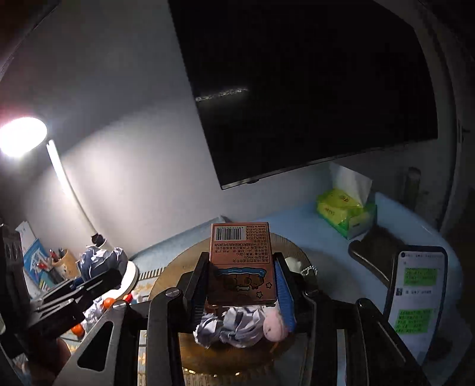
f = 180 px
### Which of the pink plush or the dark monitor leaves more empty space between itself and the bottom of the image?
the dark monitor

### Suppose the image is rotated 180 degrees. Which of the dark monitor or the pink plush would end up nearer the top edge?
the pink plush

